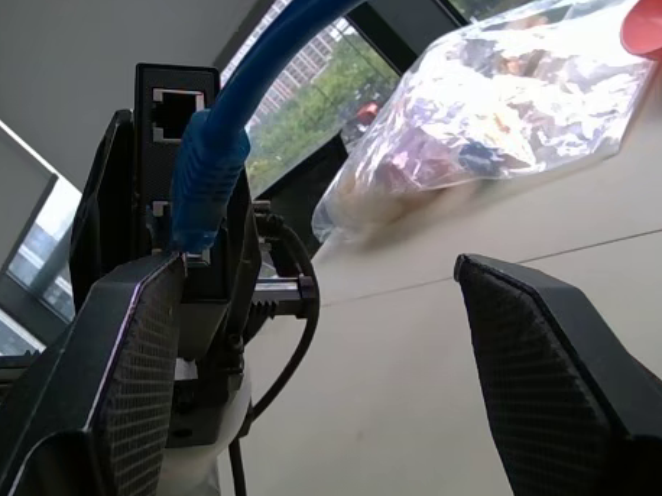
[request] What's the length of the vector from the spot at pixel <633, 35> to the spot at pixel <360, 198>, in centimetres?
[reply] 29.8 cm.
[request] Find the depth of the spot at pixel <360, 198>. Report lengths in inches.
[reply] 25.8 in.
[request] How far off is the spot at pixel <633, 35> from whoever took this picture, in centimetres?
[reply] 50.2 cm.
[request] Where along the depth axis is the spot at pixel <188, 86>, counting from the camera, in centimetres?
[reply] 13.5 cm.
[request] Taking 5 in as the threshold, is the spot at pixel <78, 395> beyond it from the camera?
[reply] No.
